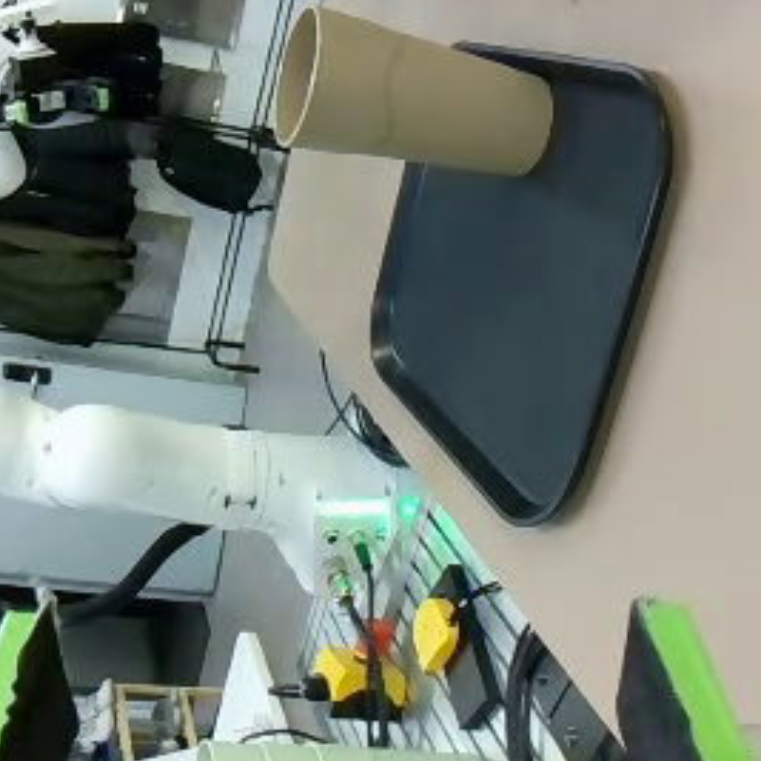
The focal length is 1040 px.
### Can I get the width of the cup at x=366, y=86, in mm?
69 mm or so.

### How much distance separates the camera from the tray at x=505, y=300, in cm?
64.8 cm.

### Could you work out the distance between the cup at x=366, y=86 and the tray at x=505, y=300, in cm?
Around 16.9 cm, point to point.

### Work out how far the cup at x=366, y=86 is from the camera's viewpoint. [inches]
Maybe 22.3 in.

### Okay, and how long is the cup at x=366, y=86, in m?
Approximately 0.170 m.

